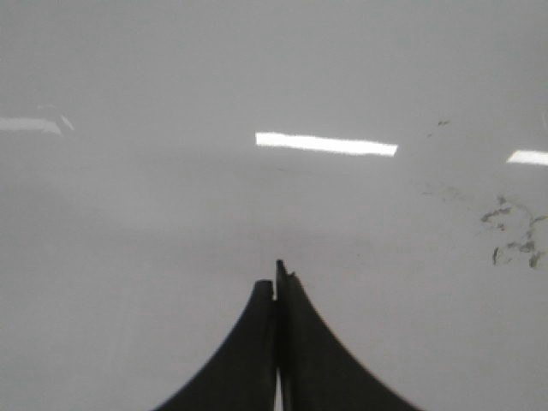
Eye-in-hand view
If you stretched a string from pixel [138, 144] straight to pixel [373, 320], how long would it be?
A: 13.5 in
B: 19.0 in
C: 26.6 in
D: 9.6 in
D
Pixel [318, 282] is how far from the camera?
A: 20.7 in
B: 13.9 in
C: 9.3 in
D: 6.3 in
B
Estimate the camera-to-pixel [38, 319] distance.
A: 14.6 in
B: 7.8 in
A
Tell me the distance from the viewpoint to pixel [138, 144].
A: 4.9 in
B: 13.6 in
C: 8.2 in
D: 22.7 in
B
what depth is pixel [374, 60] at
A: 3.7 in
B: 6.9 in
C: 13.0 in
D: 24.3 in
C
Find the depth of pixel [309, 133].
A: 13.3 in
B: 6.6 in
A
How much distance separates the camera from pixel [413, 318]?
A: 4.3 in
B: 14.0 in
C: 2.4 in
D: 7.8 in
B
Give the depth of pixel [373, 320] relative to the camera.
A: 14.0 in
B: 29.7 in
A
